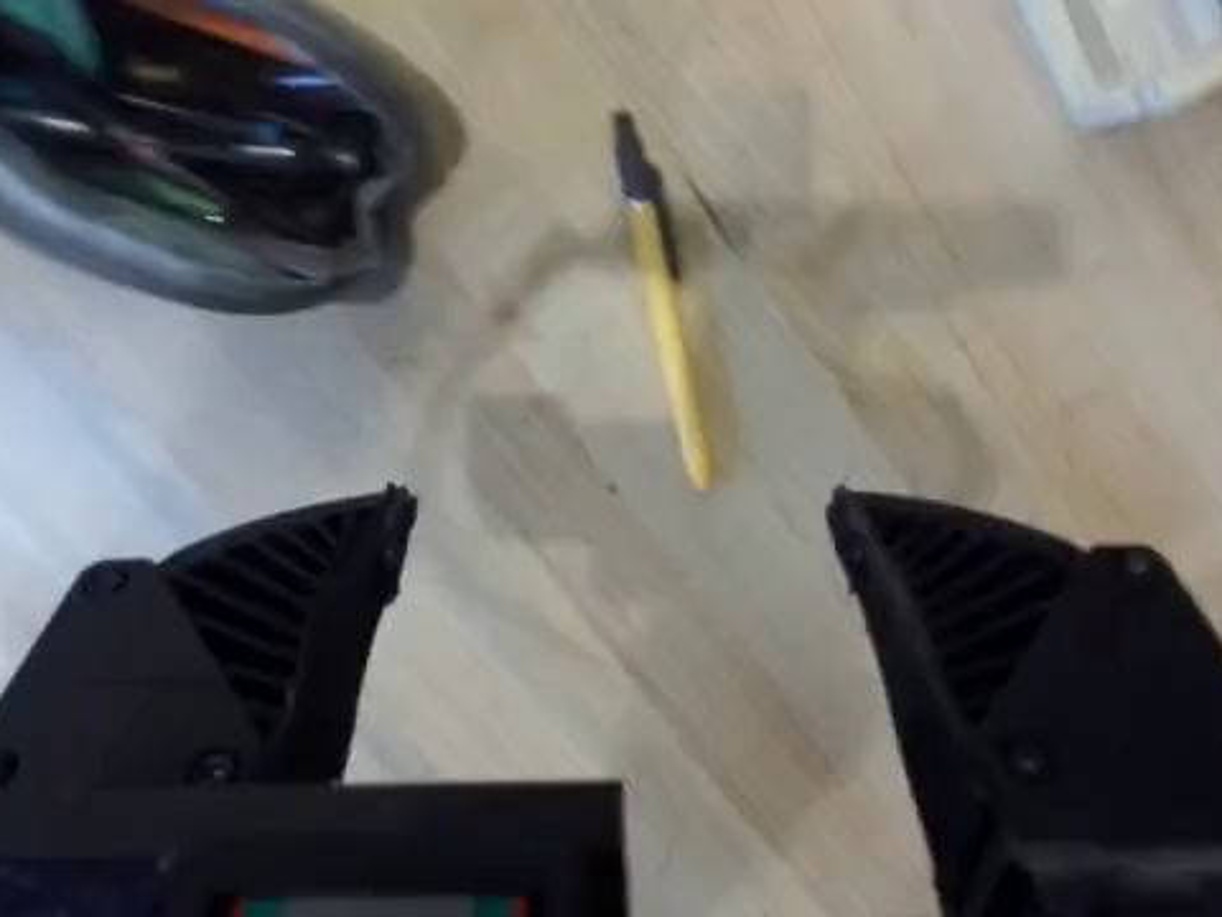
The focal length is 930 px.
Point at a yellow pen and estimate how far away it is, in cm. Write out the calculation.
Pixel: (637, 174)
Opposite edges: (628, 113), (704, 490)
Size in the image = sqrt((704 - 628)^2 + (490 - 113)^2) = 385 px
Physical size ≈ 14.5 cm
Distance = focal length * physical size / size in the image = 930 * 14.5 / 385 = 35.0 cm
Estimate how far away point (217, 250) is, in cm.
29.1
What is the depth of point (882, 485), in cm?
37.0
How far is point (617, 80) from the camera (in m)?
0.34
